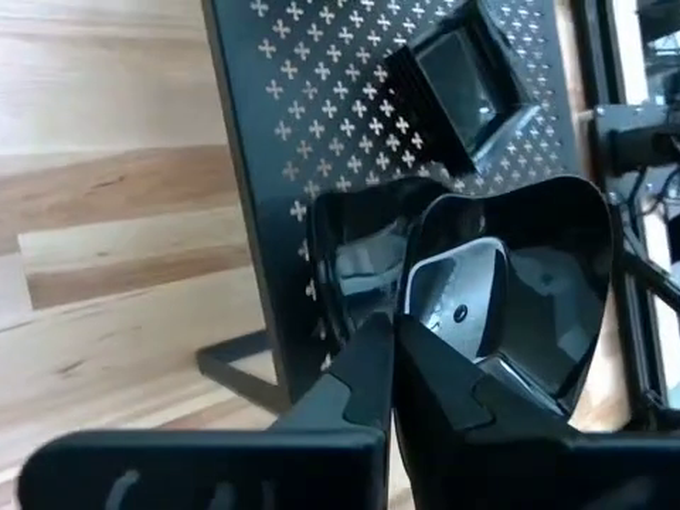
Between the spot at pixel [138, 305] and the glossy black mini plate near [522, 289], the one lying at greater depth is the spot at pixel [138, 305].
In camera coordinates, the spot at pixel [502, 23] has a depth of 10.3 inches.
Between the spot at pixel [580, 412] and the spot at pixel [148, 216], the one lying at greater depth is the spot at pixel [580, 412].
